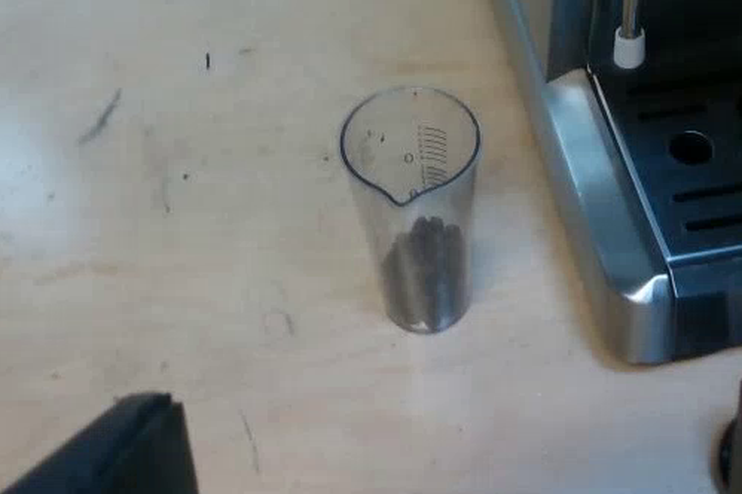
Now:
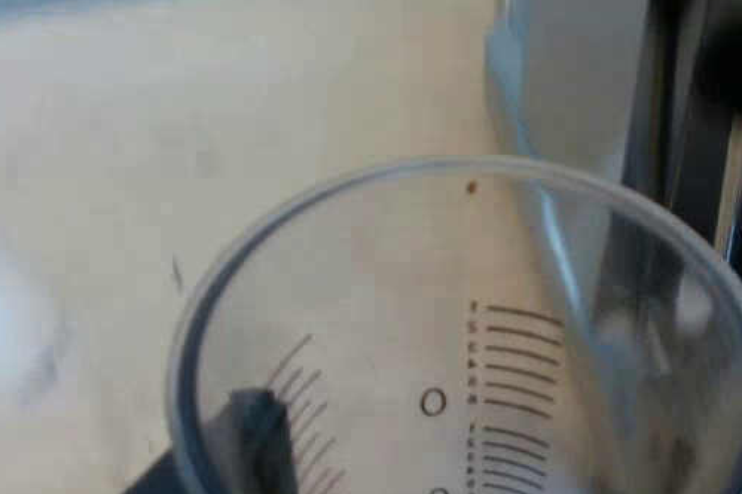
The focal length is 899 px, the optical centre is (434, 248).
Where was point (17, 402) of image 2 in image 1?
[78, 143]
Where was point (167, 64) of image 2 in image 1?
out of view
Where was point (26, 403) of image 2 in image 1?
[85, 144]
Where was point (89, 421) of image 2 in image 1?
[136, 159]
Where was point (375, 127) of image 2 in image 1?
out of view
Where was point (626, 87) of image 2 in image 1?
out of view
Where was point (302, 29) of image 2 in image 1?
out of view
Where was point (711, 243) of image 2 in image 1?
out of view
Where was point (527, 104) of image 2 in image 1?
out of view
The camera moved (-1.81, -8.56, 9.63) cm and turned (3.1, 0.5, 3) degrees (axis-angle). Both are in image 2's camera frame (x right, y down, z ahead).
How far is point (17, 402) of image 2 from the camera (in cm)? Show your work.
Same point in image 1: (78, 143)
Lens distortion: small
With the camera's turn undone = (78, 143) rotated by (-3.1, -0.5, -3) degrees = (67, 211)
Shift in y = 211 - 402 = -191 px
Pixels from centre = 211 - 248 = -37 px
Depth = (focal length * move down - pixels from centre * move ahead) / shift = (899 * (-8.56) - (-37) * 9.63) / (-191) = (-7695.44 - (-356.31)) / (-191) = -7339.13 / (-191) = 38.4 cm
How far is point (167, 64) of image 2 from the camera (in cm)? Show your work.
Same point in image 1: out of view, so can't triangulate
Depth: about 50.9 cm
